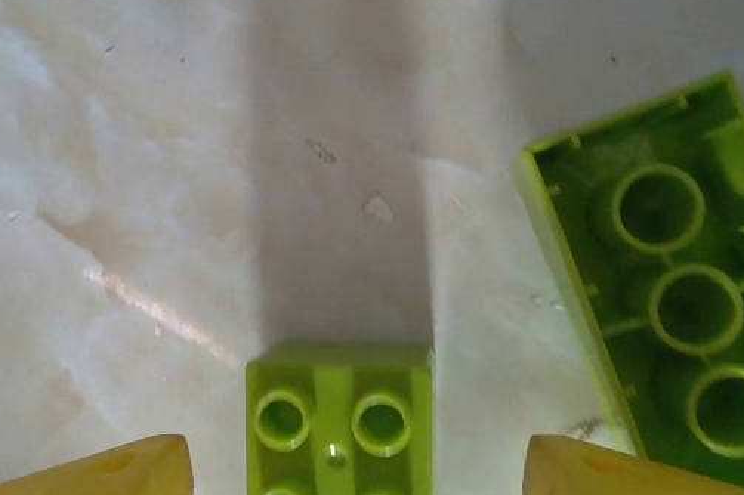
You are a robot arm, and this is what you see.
Seen from the camera, does reaching the small square green brick located at (339, 446) from its right put the hand between the longer green brick located at (681, 291) and the small square green brick located at (339, 446)? Format: JSON
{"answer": "yes"}
In a horizontally flipped copy of this photo, which side would the longer green brick located at (681, 291) be on compared with the small square green brick located at (339, 446), right or left? Format: JSON
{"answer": "left"}
Which is safer from a crop that removes the bottom part of the photo, the small square green brick located at (339, 446) or the longer green brick located at (681, 291)? Format: JSON
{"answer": "the longer green brick"}
